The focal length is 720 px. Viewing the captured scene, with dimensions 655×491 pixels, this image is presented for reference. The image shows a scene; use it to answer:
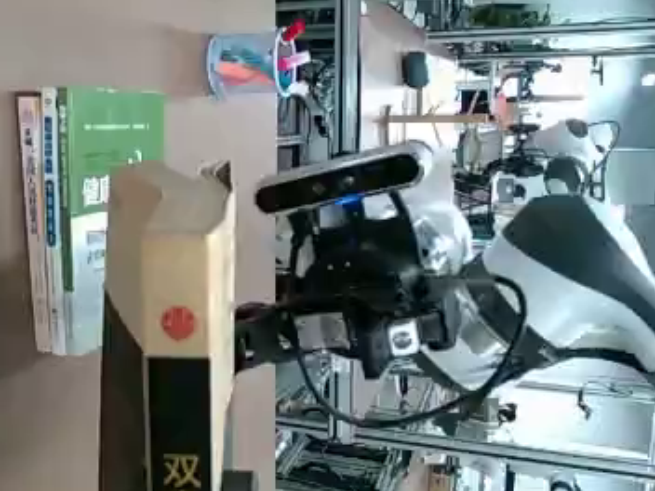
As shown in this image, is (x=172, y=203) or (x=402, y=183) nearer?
(x=172, y=203)

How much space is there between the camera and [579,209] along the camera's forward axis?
1.584 feet

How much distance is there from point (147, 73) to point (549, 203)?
470 millimetres

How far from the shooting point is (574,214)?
49.7 cm

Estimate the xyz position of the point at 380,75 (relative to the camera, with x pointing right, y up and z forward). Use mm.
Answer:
(145, 488, 2132)

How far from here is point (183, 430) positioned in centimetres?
11.9

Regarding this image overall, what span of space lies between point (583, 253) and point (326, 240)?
16.8 centimetres

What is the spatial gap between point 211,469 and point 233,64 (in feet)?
2.984

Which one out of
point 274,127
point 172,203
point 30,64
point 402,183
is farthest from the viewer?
point 274,127

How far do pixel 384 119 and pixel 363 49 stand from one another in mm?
323

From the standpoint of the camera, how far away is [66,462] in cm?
68.4

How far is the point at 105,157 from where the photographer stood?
65.2cm

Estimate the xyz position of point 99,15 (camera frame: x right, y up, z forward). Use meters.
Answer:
(-0.230, 0.232, 0.712)

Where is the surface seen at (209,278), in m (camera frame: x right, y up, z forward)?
(-0.020, -0.005, 0.118)

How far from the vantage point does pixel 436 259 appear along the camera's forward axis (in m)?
0.439

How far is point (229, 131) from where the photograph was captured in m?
1.060

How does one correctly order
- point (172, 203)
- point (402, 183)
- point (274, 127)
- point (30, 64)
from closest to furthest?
point (172, 203) → point (402, 183) → point (30, 64) → point (274, 127)

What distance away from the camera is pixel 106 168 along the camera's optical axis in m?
0.656

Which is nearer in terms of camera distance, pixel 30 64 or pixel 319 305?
pixel 319 305

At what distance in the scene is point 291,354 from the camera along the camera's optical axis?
17.59 inches

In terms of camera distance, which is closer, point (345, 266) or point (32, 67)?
point (345, 266)

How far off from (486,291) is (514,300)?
20 millimetres

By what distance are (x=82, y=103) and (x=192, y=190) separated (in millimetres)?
524
